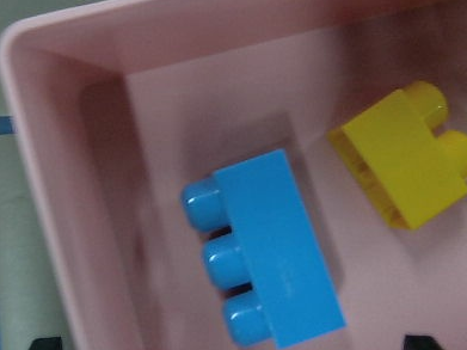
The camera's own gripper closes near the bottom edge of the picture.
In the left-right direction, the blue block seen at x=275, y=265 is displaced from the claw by 0.028 meters right.
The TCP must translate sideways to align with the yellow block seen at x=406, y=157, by 0.095 meters right.
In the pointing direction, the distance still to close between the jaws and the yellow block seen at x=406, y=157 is 0.126 meters.
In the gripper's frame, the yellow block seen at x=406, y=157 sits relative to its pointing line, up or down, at 0.037 meters up.
